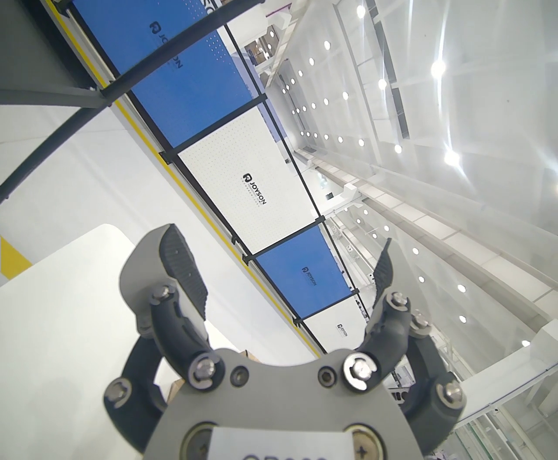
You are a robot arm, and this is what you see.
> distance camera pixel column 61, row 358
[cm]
24.3 centimeters or so.
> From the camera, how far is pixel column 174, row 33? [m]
About 1.677 meters from the camera.
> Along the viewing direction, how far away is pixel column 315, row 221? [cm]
Somewhere near 265.8 centimeters.
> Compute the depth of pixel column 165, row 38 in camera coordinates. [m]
Close to 1.688 meters.
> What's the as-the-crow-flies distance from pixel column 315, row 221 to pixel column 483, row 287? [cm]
Best guess: 820.0 centimeters.
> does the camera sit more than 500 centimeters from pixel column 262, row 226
No.
